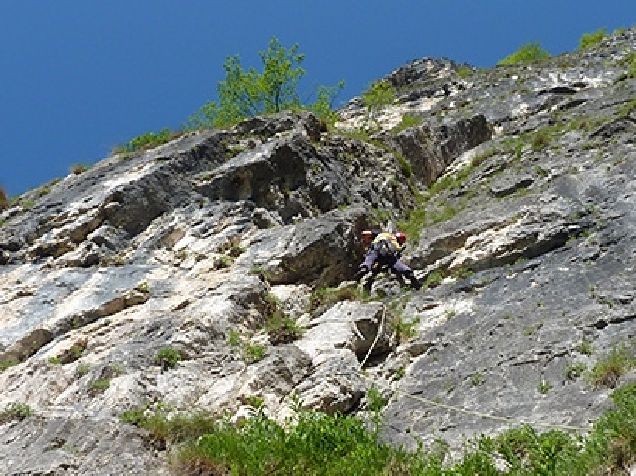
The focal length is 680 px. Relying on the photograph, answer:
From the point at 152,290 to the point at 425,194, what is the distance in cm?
1032

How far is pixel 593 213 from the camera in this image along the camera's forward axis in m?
12.3

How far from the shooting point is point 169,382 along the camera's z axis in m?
9.97

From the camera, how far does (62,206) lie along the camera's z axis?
1570 centimetres

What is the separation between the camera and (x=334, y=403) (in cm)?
945

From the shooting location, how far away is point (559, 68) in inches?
1029

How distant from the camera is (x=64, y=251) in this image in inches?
567

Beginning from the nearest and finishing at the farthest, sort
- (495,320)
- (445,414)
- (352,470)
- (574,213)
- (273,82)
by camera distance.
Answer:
(352,470) < (445,414) < (495,320) < (574,213) < (273,82)

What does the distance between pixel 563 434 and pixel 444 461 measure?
4.54 feet

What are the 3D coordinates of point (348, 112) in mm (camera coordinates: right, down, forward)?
(1406, -5466, 30141)

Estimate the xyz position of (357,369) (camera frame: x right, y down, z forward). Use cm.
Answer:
(62, 202, 1034)

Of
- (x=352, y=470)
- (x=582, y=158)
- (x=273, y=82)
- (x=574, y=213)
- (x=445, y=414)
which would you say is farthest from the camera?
(x=273, y=82)

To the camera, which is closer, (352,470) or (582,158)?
(352,470)

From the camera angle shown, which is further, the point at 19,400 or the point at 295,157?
the point at 295,157

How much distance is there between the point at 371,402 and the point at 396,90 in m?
23.8

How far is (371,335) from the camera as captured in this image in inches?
445

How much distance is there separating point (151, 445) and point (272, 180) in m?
8.35

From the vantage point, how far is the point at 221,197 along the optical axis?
15.4 metres

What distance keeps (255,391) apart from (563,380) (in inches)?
170

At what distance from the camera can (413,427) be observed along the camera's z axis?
875 cm

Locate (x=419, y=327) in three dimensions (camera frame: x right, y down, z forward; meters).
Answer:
(1.73, 1.52, 11.32)

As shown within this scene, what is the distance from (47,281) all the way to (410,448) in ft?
27.2
